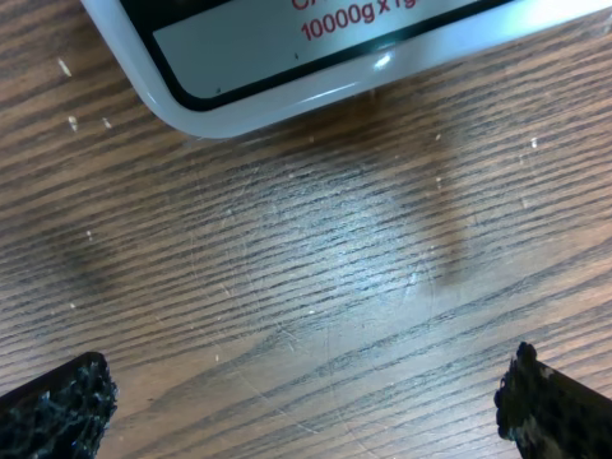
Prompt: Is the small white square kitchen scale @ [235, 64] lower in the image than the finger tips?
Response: No.

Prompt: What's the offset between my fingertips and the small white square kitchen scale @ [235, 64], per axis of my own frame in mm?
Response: 12 mm left, 67 mm up, 0 mm back.

